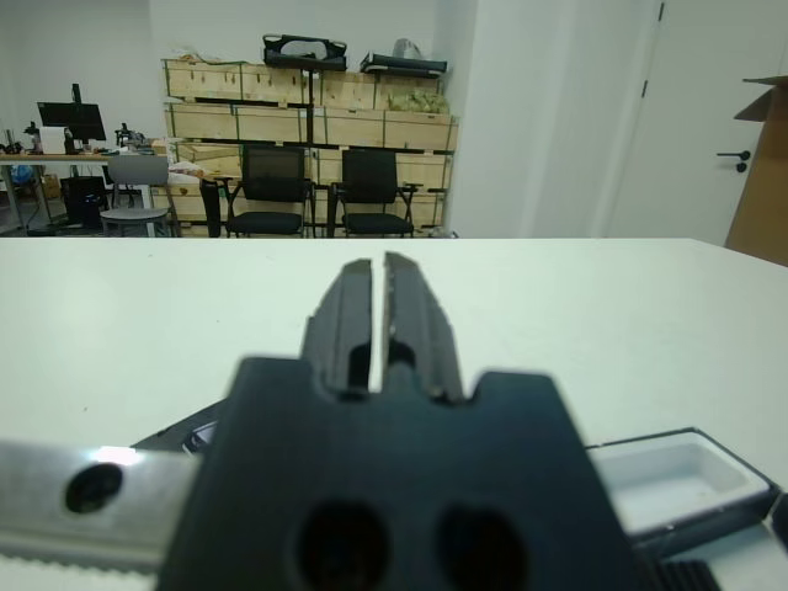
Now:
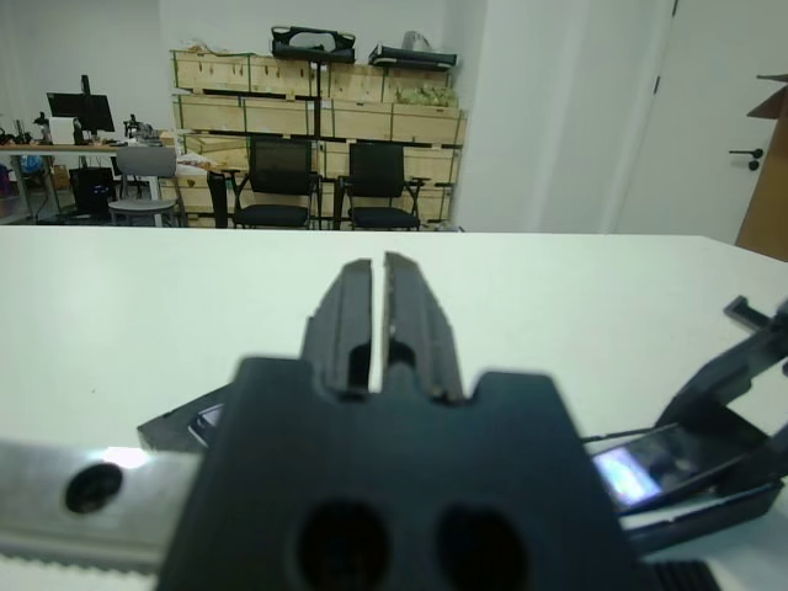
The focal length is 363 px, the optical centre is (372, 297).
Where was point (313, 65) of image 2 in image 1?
[305, 73]
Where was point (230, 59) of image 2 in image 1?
[222, 68]
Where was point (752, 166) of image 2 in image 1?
[740, 168]
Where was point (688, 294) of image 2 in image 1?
[681, 298]
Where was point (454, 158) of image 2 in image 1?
[447, 163]
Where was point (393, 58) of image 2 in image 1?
[384, 65]
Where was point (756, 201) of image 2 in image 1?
[744, 202]
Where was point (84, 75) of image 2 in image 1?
[75, 84]
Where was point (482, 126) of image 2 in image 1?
[473, 132]
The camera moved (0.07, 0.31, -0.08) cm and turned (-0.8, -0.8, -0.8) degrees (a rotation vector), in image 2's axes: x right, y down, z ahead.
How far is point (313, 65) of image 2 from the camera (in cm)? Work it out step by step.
Match in image 1: (305, 73)
Lens distortion: small
Corrected for the turn = (305, 73) rotated by (0.8, 0.8, 0.8) degrees = (313, 66)
Shift in y = 66 - 65 = 1 px, too small to triangulate
Estimated depth: about 241.9 cm
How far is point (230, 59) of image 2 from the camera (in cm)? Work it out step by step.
Match in image 1: (222, 68)
Lens distortion: small
Corrected for the turn = (222, 68) rotated by (0.8, 0.8, 0.8) degrees = (230, 60)
Shift in y = 60 - 59 = 1 px, too small to triangulate
Estimated depth: about 234.8 cm
